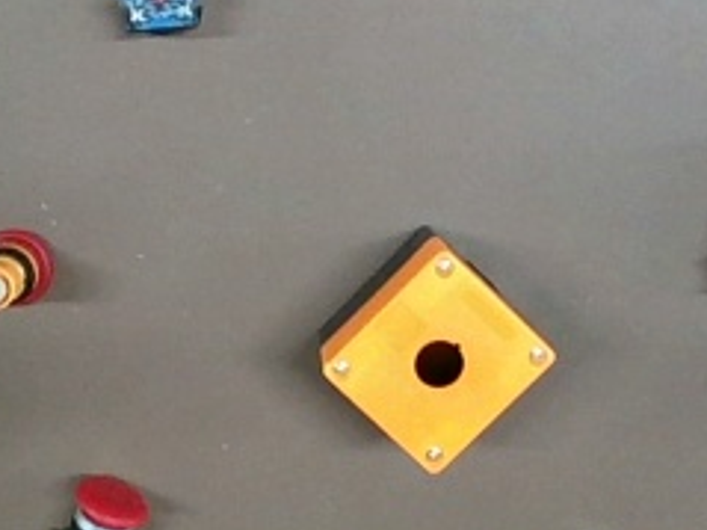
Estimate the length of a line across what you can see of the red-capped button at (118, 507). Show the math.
Real size ≈ 3.8 cm
Edges: (78, 487), (146, 522)
Size in the image = √((146 − 78)² + (522 − 487)²) = 76 px
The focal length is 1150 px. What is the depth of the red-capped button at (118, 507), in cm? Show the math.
Distance from the camera = focal length × real size ÷ size in the image = 1150 × 3.8 ÷ 76 = 57.5 cm
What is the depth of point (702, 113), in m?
0.55
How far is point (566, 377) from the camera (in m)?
0.57
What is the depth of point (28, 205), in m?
0.56
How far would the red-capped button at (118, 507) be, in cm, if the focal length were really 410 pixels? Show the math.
Distance from the camera = focal length × real size ÷ size in the image = 410 × 3.8 ÷ 76 = 20.5 cm
